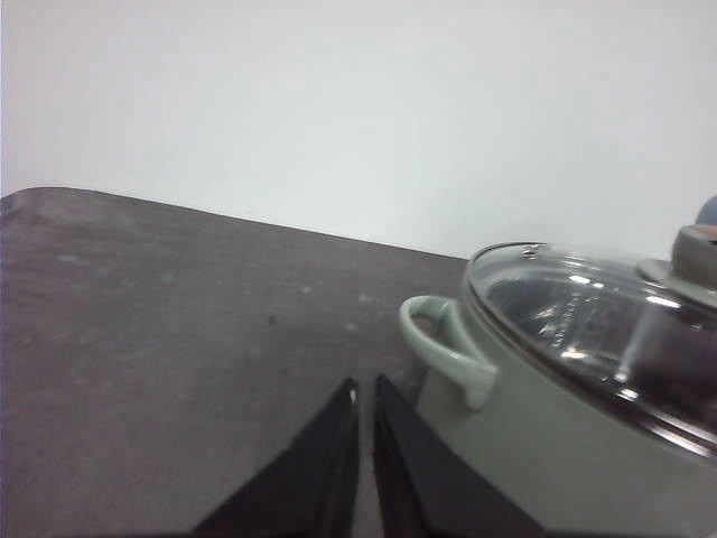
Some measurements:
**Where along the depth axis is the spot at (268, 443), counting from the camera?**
33.5 centimeters

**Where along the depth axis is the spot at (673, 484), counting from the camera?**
18.5 centimeters

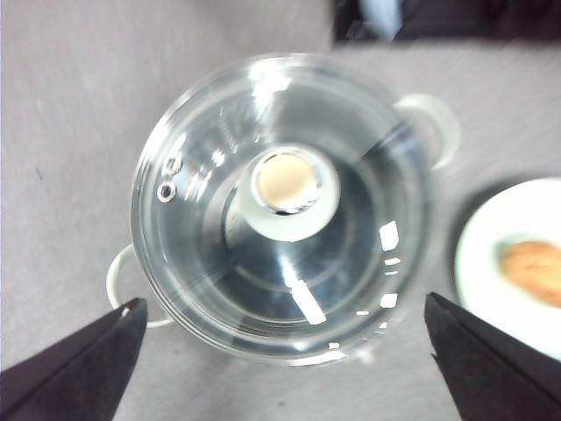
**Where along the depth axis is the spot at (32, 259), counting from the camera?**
45.5 centimeters

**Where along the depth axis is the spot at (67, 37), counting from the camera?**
52.1 centimeters

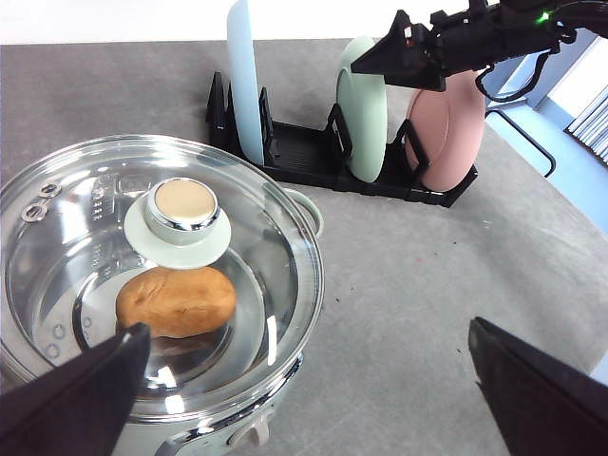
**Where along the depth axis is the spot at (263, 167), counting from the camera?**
59.1 centimeters

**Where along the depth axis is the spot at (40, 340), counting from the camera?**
34.0 centimeters

